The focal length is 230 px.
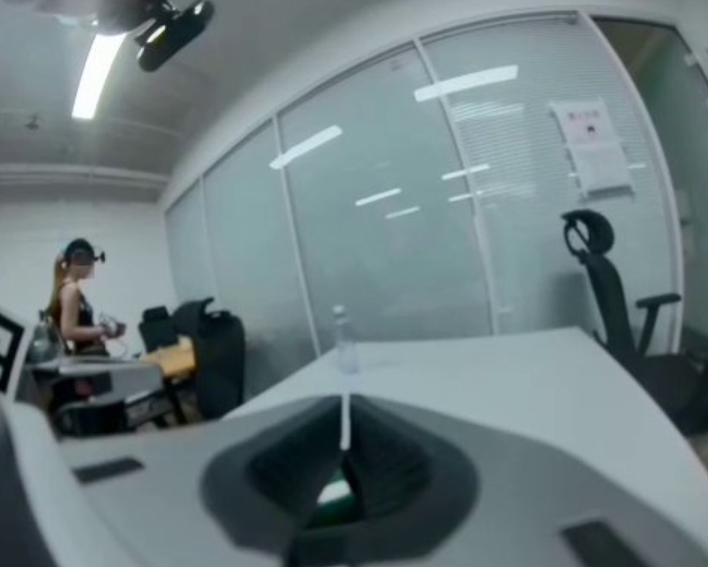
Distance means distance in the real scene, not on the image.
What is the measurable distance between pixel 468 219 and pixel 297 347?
1364mm

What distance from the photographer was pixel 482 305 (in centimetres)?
102.2

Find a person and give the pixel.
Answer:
(77, 314)

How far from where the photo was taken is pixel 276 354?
1693 mm

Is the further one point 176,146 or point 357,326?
point 176,146

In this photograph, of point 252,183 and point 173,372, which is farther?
point 252,183

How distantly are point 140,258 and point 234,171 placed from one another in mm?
1932

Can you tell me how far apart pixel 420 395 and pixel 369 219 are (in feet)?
3.127

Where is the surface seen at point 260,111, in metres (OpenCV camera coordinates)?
(-0.746, -1.403, 1.493)

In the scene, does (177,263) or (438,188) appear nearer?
(438,188)

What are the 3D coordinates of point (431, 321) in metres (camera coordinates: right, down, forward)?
(0.407, 0.200, 1.143)

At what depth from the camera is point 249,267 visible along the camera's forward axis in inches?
67.17

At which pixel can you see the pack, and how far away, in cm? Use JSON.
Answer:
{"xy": [336, 497], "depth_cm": 19.5}

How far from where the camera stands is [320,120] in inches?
50.26

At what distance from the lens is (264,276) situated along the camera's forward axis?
5.374ft

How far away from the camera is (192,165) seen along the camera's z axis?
199.4cm

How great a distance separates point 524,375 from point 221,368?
40.04 inches

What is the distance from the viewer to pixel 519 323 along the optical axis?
37.23 inches

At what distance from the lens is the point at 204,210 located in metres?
1.931
